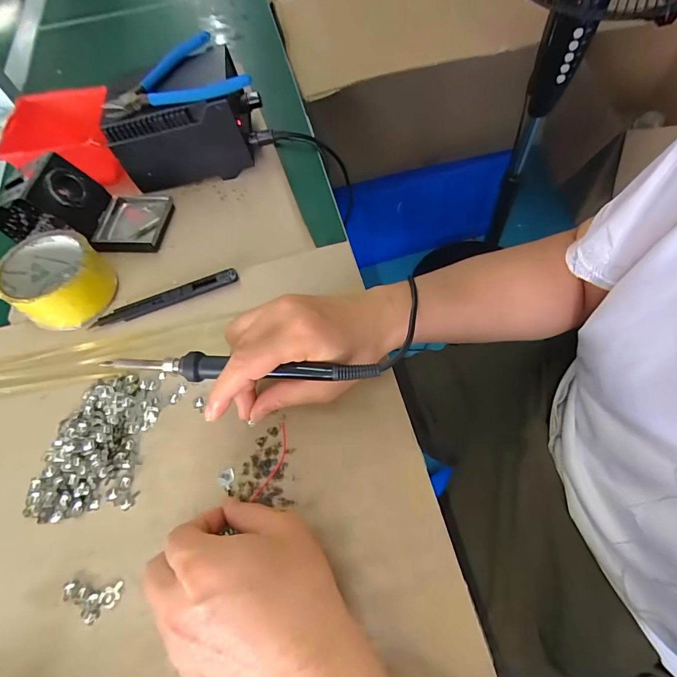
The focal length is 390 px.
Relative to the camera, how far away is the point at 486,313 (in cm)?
34.4

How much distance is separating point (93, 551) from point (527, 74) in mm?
940

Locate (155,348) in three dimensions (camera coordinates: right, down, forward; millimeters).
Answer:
(-173, 9, 381)

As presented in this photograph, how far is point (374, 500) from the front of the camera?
0.293 meters

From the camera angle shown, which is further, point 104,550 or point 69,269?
point 69,269

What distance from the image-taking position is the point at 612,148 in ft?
3.459

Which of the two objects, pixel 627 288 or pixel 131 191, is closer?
pixel 627 288

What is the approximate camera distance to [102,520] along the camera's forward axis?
1.000ft

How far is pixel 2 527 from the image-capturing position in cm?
30.6

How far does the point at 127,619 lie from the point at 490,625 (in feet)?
0.977

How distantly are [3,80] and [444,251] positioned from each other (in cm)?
106.0

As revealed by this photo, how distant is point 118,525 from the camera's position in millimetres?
302

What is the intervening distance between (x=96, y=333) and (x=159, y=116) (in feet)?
0.755

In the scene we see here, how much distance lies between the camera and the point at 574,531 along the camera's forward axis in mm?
349

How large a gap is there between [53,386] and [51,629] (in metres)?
0.190

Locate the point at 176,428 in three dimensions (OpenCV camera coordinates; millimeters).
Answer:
(-135, 76, 335)

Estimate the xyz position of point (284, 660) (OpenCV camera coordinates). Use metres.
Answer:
(-0.026, 0.160, 0.194)

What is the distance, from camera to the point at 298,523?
248 millimetres

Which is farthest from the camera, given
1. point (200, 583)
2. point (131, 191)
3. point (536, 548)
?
point (131, 191)

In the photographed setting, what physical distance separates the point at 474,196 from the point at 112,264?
1088mm

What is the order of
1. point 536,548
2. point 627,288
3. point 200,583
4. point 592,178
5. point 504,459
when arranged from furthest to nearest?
point 592,178 → point 504,459 → point 536,548 → point 627,288 → point 200,583

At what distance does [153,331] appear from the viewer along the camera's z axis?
1.264ft

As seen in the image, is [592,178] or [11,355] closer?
[11,355]
